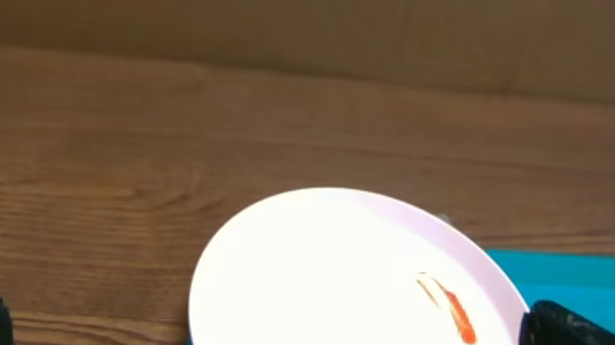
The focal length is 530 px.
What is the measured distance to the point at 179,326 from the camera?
29.6 cm

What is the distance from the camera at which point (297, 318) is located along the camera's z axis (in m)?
0.31

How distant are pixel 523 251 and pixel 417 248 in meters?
0.08

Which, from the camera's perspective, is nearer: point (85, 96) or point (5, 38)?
point (85, 96)

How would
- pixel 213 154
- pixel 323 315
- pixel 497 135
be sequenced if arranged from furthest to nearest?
pixel 497 135, pixel 213 154, pixel 323 315

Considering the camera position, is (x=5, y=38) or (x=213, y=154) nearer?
(x=213, y=154)

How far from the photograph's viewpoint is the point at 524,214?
432 mm

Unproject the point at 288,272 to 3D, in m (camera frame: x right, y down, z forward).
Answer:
(-0.013, 0.062, 0.330)

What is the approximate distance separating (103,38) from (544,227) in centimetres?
47.8

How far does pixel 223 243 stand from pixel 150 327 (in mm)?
61

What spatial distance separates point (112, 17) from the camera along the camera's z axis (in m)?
0.55

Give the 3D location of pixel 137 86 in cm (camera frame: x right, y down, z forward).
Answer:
(-17.5, -8.8, 52.4)

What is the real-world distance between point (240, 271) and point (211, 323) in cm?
4.0

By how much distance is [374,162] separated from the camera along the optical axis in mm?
465

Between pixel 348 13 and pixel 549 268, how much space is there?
0.33 metres

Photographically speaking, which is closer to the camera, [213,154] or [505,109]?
[213,154]

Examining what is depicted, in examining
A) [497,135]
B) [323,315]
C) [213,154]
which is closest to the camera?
[323,315]

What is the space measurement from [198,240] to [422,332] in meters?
0.15

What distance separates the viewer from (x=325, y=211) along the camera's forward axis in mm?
348

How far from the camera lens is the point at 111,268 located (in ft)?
1.06

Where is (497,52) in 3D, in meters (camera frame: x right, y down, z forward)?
(0.216, -0.138, 0.613)

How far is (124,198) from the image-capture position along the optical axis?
0.38 m

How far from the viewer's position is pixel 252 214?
0.33 m
